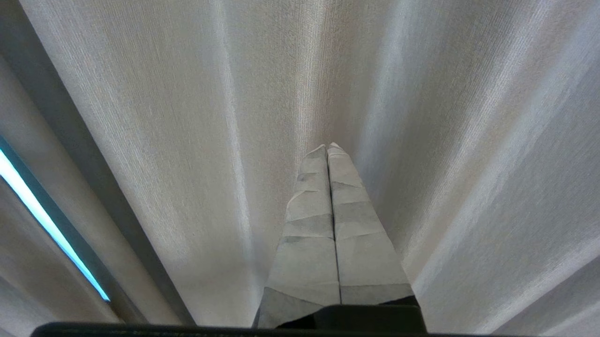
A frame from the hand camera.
Question: what is distance of point 327,87 to the camera
Report lengths in centimeters. Round it. Number only.
Answer: 23

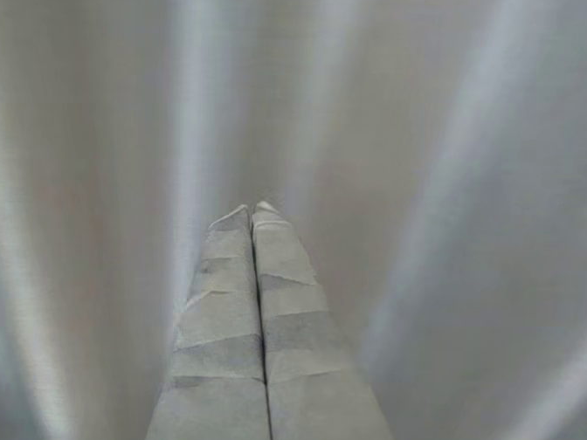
Question: what is distance of the curtains at 515,197 to the camera
Report lengths in centimeters. Round it. Number only.
Answer: 29

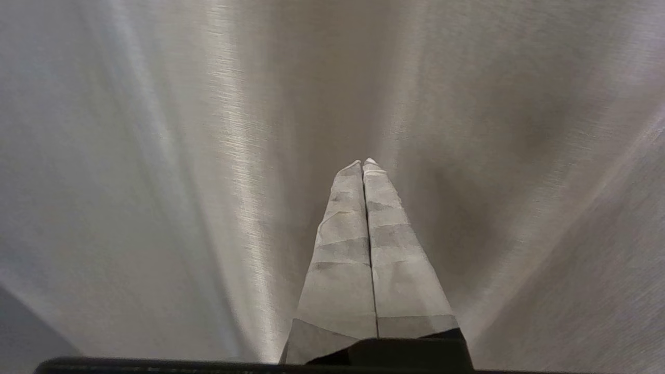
Question: what is distance of point 279,92 to the camera
Report lengths in centimeters. Round it. Number only.
Answer: 16

